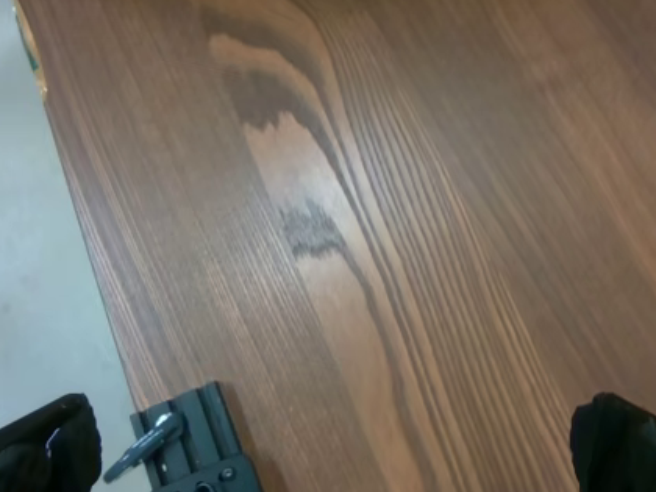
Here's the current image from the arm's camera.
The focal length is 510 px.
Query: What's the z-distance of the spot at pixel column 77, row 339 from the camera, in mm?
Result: 1109 millimeters.
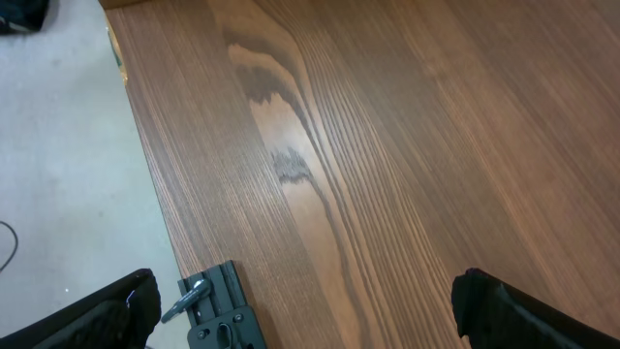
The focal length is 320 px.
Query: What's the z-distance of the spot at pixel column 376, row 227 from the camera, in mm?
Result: 396 millimeters.
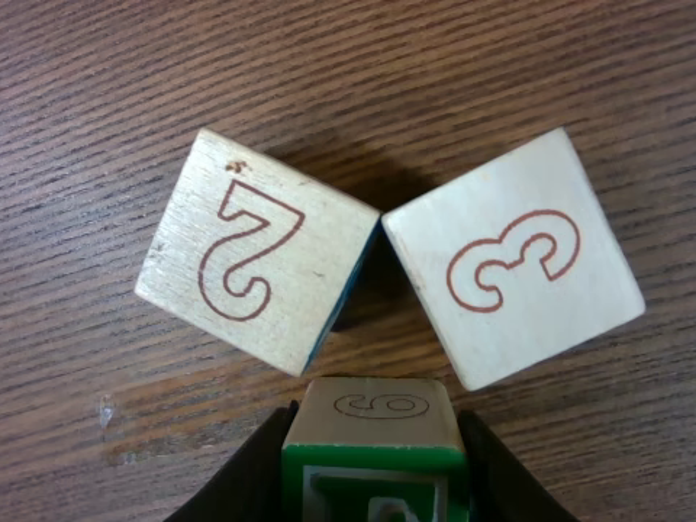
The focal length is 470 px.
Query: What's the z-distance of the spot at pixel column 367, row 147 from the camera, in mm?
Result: 98 millimeters.
